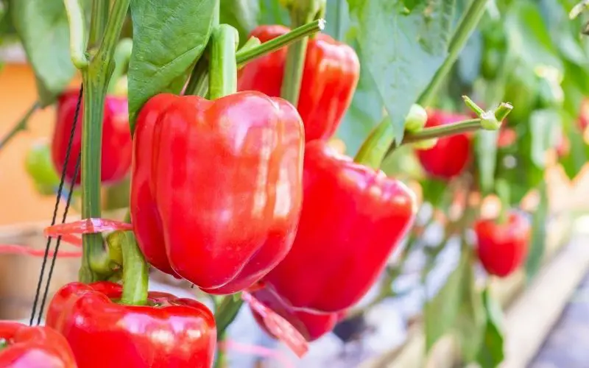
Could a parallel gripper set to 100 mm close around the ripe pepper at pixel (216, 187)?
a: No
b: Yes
b: Yes
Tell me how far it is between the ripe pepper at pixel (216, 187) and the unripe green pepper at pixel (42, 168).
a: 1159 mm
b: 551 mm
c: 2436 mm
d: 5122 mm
b: 551 mm
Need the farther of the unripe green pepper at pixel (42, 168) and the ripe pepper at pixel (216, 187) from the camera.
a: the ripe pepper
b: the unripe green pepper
b: the unripe green pepper
